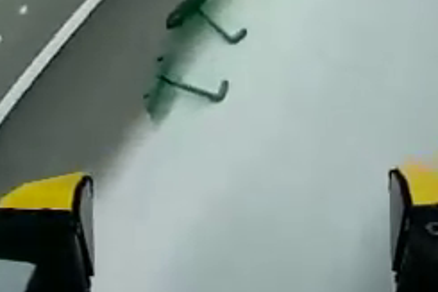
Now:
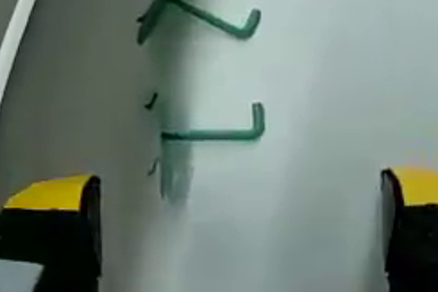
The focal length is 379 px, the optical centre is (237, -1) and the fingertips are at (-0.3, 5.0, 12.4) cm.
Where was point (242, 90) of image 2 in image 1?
[221, 71]
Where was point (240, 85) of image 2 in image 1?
[221, 68]
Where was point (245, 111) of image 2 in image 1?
[217, 83]
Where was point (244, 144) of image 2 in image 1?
[209, 101]
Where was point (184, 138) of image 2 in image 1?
[174, 84]
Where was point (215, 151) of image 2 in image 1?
[191, 100]
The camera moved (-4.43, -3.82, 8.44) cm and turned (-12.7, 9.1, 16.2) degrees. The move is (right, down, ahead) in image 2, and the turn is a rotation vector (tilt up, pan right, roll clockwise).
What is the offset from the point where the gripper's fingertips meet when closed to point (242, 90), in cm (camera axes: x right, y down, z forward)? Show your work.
Same point in image 1: (221, 71)
Lens distortion: small
With the camera's turn undone = (221, 71) rotated by (12.7, -9.1, -16.2) degrees = (170, -2)
Disparity in y = -2 - 90 = -92 px
Pixels from centre = -2 - (-1) = -1 px
Depth = (focal length * move down - pixels from centre * move ahead) / disparity = (379 * (-3.82) - (-1) * 8.44) / (-92) = (-1447.78 - (-8.44)) / (-92) = -1439.34 / (-92) = 15.6 cm
Right of the camera = (x - centre x) * depth / focal length = (242 - 237) * 15.6 / 379 = 0.2 cm
Down from the camera = (y - centre y) * depth / focal length = (90 - (-1)) * 15.6 / 379 = 3.7 cm
From the fingertips = (right, down, depth) - fingertips = (0.2, 3.7, 15.6) - (-0.3, 5.0, 12.4) = (0.5, -1.3, 3.2) cm
Between the fingers? no
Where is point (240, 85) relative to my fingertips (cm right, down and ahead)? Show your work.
Same point in image 1: (221, 68)
Lens distortion: small
With the camera's turn undone = (221, 68) rotated by (12.7, -9.1, -16.2) degrees = (169, -5)
Disparity in y = -5 - 85 = -90 px
Pixels from centre = -5 - (-1) = -4 px
Depth = (focal length * move down - pixels from centre * move ahead) / disparity = (379 * (-3.82) - (-4) * 8.44) / (-90) = (-1447.78 - (-33.76)) / (-90) = -1414.02 / (-90) = 15.7 cm
Right of the camera = (x - centre x) * depth / focal length = (240 - 237) * 15.7 / 379 = 0.1 cm
Down from the camera = (y - centre y) * depth / focal length = (85 - (-1)) * 15.7 / 379 = 3.6 cm
From the fingertips = (right, down, depth) - fingertips = (0.1, 3.6, 15.7) - (-0.3, 5.0, 12.4) = (0.4, -1.4, 3.3) cm
Between the fingers? no
